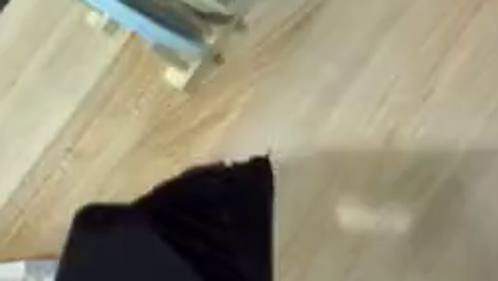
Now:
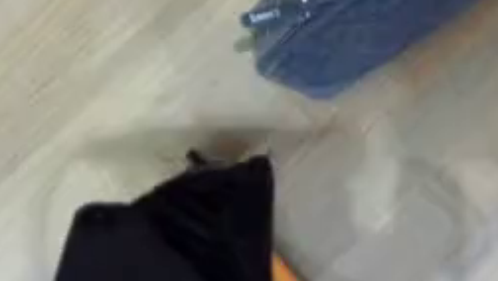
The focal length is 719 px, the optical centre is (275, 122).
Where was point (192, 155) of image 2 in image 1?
out of view
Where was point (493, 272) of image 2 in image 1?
out of view
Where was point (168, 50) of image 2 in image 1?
[481, 204]
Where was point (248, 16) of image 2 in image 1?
out of view
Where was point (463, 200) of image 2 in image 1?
out of view
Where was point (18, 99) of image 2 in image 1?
out of view
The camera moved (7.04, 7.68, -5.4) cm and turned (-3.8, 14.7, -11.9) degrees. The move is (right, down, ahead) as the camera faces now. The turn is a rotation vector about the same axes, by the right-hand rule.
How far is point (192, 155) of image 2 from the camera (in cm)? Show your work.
Match in image 1: out of view, so can't triangulate
Depth by eye ~ 45.6 cm
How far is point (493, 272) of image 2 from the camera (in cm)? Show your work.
Match in image 1: out of view, so can't triangulate
Depth by eye ~ 47.0 cm
